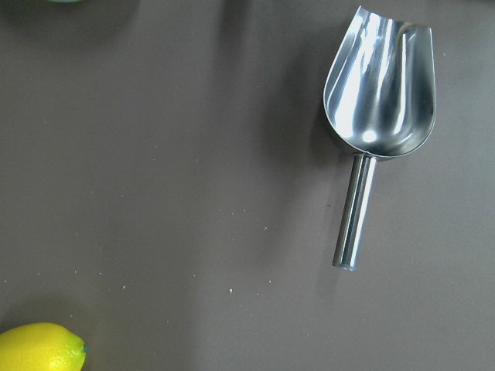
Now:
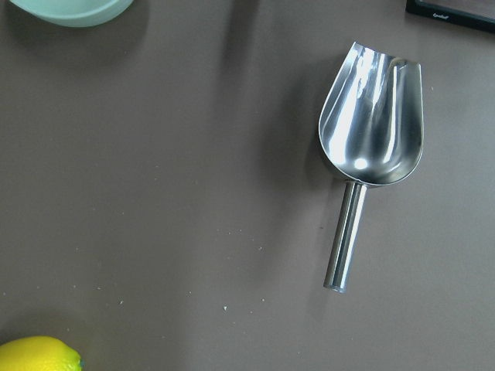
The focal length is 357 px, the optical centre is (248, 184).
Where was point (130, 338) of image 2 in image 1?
[134, 324]
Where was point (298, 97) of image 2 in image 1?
[301, 68]
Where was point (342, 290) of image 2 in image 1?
[352, 268]
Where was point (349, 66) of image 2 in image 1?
[354, 33]
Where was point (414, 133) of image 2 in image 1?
[425, 101]
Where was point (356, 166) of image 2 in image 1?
[364, 139]
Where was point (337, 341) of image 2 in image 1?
[348, 321]
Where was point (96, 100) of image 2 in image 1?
[89, 79]
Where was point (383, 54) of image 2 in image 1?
[390, 20]
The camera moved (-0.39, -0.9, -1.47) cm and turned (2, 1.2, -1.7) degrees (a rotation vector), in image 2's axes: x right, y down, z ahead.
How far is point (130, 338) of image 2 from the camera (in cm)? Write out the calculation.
Same point in image 1: (134, 324)
Lens distortion: small
Without the rotation = (134, 324) rotated by (-2, -1.2, 1.7) degrees = (120, 336)
Shift in x = 120 - 130 = -10 px
Pixels from centre = 120 - 248 = -128 px
Depth = (focal length * move right - pixels from centre * move ahead) / shift = (357 * (-0.39) - (-128) * (-1.47)) / (-10) = (-139.23 - 188.16) / (-10) = -327.39 / (-10) = 32.7 cm
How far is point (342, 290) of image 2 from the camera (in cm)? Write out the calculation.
Same point in image 1: (352, 268)
Lens distortion: small
Without the rotation = (352, 268) rotated by (-2, -1.2, 1.7) degrees = (342, 284)
Shift in y = 284 - 290 = -6 px, too small to triangulate
Depth: about 29.4 cm
